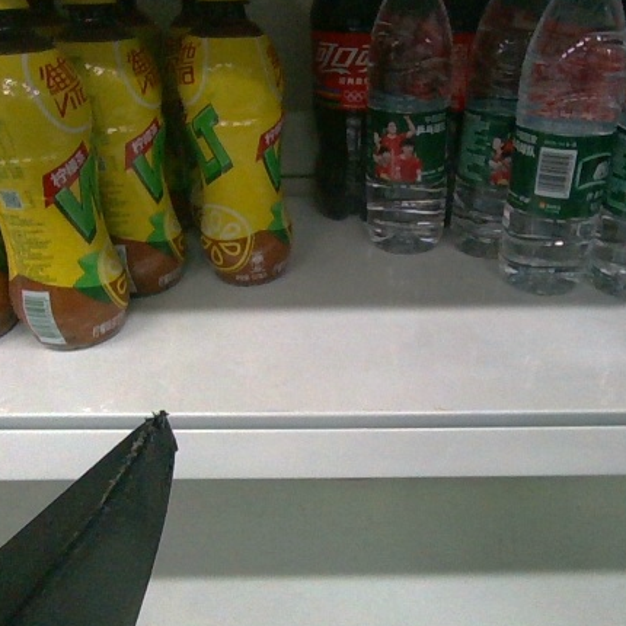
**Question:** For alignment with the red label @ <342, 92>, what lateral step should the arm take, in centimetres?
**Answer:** left by 1.8

